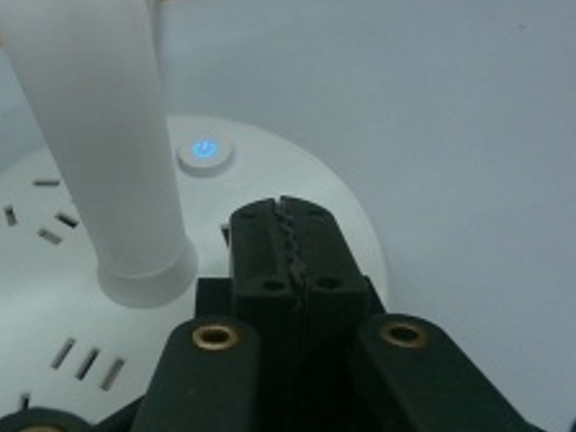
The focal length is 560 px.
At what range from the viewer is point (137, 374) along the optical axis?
0.116 m

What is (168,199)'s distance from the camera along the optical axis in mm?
112

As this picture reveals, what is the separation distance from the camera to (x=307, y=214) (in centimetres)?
9.6

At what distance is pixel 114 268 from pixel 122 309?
1.1cm

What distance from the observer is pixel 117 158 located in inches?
3.75

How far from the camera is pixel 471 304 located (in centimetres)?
16.6

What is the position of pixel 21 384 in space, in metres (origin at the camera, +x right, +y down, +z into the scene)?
(-0.057, 0.036, 0.113)

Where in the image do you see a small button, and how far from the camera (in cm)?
(207, 153), 15.6 cm

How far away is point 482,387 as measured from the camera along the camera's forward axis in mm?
64

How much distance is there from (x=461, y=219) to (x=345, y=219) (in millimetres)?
56

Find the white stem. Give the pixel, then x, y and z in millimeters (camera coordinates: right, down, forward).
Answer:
(91,101), at (-31, -18, 85)

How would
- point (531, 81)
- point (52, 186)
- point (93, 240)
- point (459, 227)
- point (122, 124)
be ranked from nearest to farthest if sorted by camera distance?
point (122, 124) → point (93, 240) → point (52, 186) → point (459, 227) → point (531, 81)

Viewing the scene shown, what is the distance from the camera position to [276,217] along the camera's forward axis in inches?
3.77

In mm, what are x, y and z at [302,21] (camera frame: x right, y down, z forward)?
(6, -88, 257)

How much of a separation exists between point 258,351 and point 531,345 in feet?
0.380

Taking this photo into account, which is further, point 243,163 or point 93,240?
point 243,163

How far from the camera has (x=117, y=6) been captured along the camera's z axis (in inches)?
2.99

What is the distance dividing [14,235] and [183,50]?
0.433ft

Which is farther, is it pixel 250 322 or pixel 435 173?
pixel 435 173
